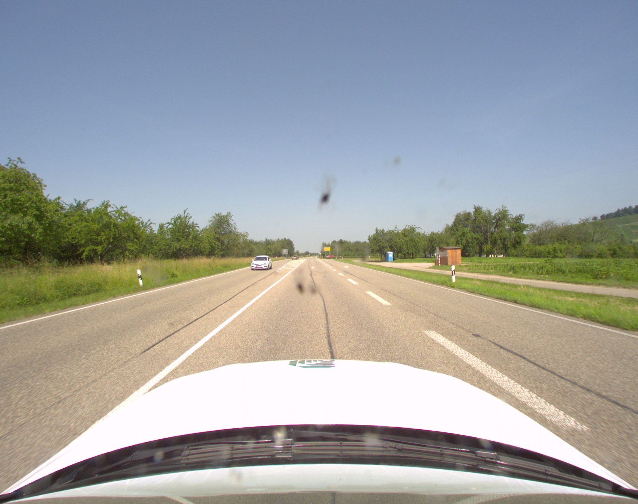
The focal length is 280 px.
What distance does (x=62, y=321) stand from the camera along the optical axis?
21.4 feet

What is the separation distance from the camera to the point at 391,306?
8.08 meters

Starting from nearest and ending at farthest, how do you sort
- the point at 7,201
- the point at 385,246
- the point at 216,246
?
the point at 7,201, the point at 216,246, the point at 385,246

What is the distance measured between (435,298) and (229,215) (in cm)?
5526

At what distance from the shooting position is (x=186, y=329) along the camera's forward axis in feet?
18.9

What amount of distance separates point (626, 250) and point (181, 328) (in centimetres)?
8370

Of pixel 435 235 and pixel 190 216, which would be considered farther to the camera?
pixel 435 235

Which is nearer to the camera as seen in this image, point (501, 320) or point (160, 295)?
point (501, 320)

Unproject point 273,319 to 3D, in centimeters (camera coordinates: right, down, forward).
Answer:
(-108, 157, 657)

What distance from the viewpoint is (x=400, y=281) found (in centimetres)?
1568

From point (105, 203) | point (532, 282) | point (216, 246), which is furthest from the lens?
point (216, 246)

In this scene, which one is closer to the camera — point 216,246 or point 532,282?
point 532,282

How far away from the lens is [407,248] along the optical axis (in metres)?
64.7

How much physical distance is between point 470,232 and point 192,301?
76.1 metres

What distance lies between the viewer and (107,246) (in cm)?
2843

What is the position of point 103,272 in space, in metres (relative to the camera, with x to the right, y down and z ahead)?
(-11.12, 1.07, 14.13)

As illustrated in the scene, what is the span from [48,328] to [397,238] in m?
67.5

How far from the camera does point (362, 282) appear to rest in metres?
15.2

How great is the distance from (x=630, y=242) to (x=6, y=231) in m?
82.5

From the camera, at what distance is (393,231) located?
219ft

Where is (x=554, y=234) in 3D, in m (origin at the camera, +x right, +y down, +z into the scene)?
(66.05, -4.89, 82.18)

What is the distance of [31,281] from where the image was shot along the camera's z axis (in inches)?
400

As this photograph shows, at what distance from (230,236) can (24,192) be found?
136 ft
